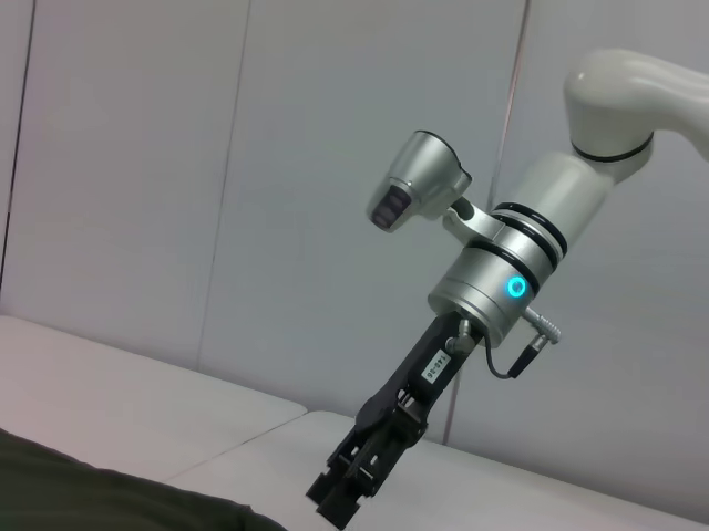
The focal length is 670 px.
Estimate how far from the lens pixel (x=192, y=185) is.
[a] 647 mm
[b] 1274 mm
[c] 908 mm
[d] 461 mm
c
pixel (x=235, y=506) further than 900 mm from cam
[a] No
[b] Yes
a
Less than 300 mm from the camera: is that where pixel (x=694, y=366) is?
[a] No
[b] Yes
a
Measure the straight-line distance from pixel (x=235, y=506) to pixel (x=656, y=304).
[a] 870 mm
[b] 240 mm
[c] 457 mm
c
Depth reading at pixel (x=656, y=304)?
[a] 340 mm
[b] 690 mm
b
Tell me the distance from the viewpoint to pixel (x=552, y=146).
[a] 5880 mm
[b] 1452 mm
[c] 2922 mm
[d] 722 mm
d
